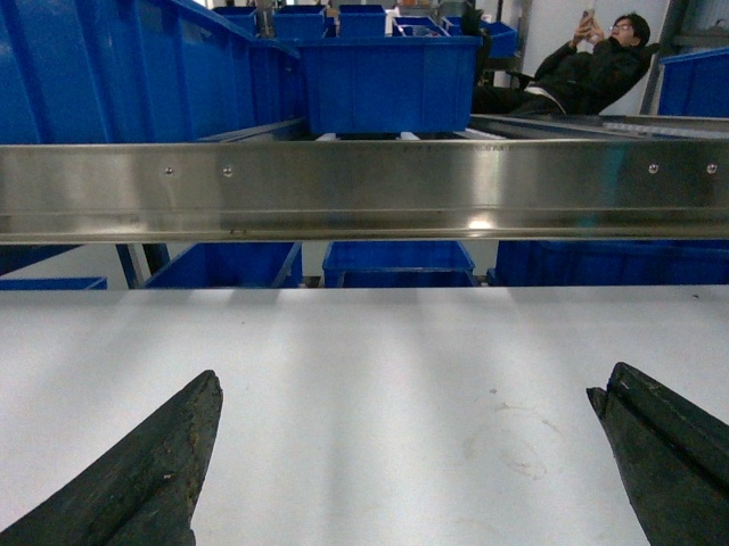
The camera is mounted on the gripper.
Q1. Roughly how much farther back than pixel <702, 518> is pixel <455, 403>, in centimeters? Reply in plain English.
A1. Pixel <455, 403> is 31.4cm farther back.

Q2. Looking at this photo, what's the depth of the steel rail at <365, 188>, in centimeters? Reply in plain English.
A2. 45.0cm from the camera.

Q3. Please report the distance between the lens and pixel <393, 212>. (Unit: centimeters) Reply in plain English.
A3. Pixel <393, 212> sits about 46.2cm away.

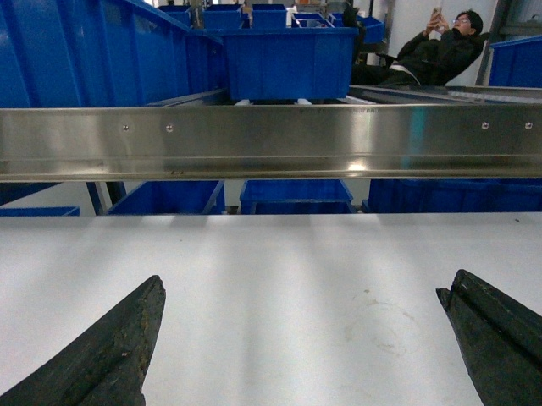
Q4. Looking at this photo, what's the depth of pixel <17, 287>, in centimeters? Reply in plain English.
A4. 41.4cm from the camera.

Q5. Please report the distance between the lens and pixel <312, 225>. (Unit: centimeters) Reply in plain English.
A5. Pixel <312, 225> sits about 52.6cm away.

